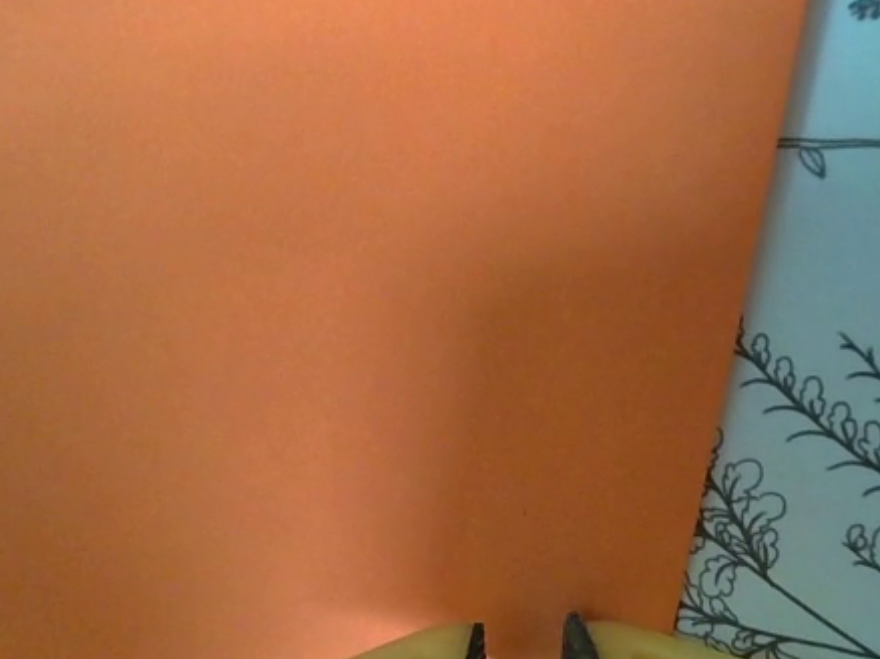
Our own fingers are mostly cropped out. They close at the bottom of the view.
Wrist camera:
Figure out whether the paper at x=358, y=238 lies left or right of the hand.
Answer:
left
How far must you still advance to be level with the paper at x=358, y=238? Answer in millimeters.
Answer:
15 mm
